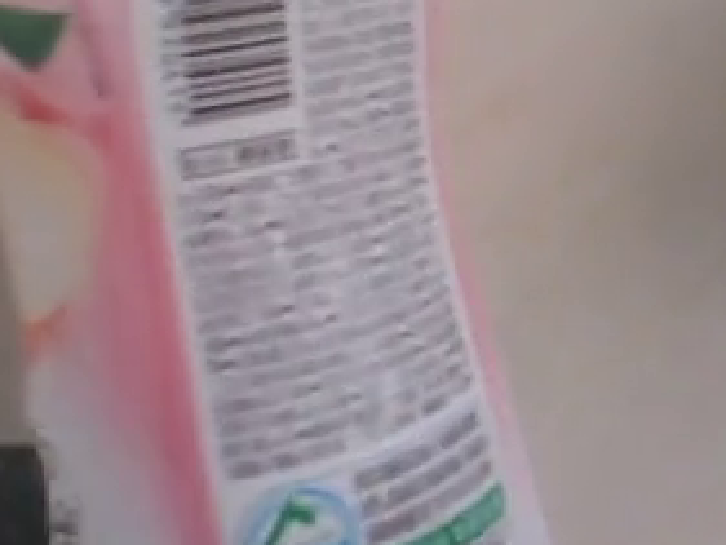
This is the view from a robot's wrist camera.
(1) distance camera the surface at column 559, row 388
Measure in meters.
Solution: 0.207 meters
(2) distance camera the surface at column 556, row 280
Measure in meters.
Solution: 0.203 meters
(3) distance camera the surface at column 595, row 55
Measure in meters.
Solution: 0.197 meters
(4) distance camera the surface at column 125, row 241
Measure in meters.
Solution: 0.138 meters
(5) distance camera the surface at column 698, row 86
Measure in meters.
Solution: 0.199 meters
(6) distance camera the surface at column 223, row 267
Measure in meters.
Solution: 0.137 meters
